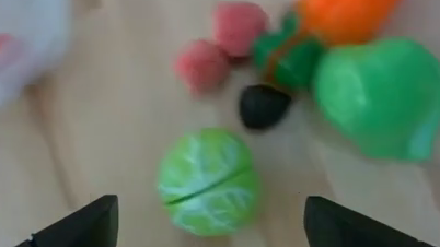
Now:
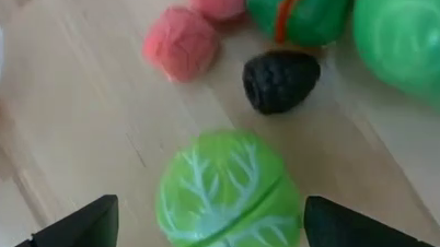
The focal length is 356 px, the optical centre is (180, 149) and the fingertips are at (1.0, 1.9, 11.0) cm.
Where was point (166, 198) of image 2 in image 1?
[171, 164]
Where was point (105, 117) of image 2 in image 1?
[133, 106]
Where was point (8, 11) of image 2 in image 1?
[77, 11]
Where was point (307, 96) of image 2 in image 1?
[278, 121]
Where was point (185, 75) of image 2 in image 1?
[199, 89]
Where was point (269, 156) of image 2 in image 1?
[245, 152]
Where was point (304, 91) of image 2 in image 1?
[276, 116]
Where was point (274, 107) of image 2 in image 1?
[254, 123]
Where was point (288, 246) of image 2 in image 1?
[246, 211]
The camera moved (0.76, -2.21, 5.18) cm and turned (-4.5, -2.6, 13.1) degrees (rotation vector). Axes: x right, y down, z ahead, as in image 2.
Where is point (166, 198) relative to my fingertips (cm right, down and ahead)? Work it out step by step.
Match in image 1: (171, 164)
Lens distortion: small
Corrected for the turn = (171, 164) rotated by (4.5, 2.6, -13.1) degrees = (187, 136)
Parallax in y = 136 - 198 = -62 px
Pixels from centre = 136 - 149 = -13 px
Depth = (focal length * move down - pixels from centre * move ahead) / parallax = (356 * (-2.21) - (-13) * 5.18) / (-62) = (-786.76 - (-67.34)) / (-62) = -719.42 / (-62) = 11.6 cm
Right of the camera = (x - centre x) * depth / focal length = (166 - 180) * 11.6 / 356 = -0.5 cm
Down from the camera = (y - centre y) * depth / focal length = (198 - 149) * 11.6 / 356 = 1.6 cm
Offset = (right, down, depth) - fingertips = (-0.5, 1.6, 11.6) - (1.0, 1.9, 11.0) = (-1.5, -0.3, 0.6) cm
Would closing now pinch that exact spot? maybe
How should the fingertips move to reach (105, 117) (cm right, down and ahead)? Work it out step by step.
Match in image 1: (133, 106)
Lens distortion: small
Corrected for the turn = (133, 106) rotated by (4.5, 2.6, -13.1) degrees = (137, 88)
Parallax in x = 137 - 105 = 32 px
Pixels from centre = 137 - 180 = -43 px
Depth = (focal length * move right - pixels from centre * move ahead) / parallax = (356 * 0.76 - (-43) * 5.18) / 32 = (270.56 - (-222.74)) / 32 = 493.3 / 32 = 15.4 cm
Right of the camera = (x - centre x) * depth / focal length = (105 - 180) * 15.4 / 356 = -3.2 cm
Down from the camera = (y - centre y) * depth / focal length = (117 - 149) * 15.4 / 356 = -1.4 cm
Offset = (right, down, depth) - fingertips = (-3.2, -1.4, 15.4) - (1.0, 1.9, 11.0) = (-4.2, -3.3, 4.4) cm
Would closing now pinch that exact spot? no
